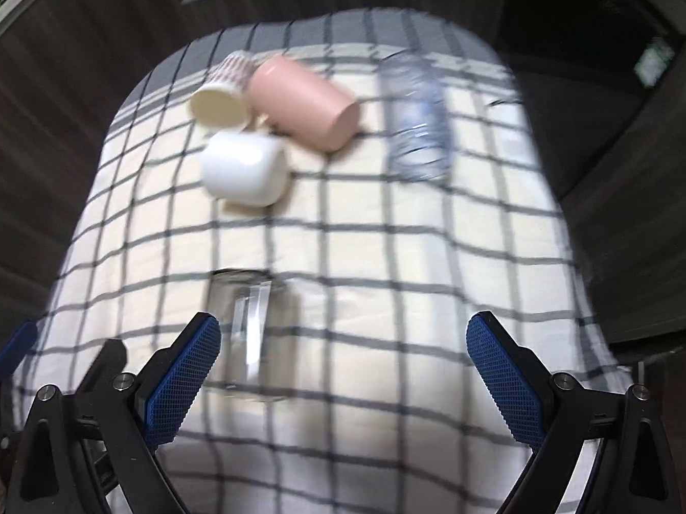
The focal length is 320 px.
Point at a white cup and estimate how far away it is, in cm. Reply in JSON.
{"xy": [246, 169], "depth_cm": 25.2}
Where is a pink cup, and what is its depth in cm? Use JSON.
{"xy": [319, 112], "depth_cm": 27.5}
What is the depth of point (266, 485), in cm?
19.7
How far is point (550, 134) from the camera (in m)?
0.638
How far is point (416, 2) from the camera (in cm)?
76.8
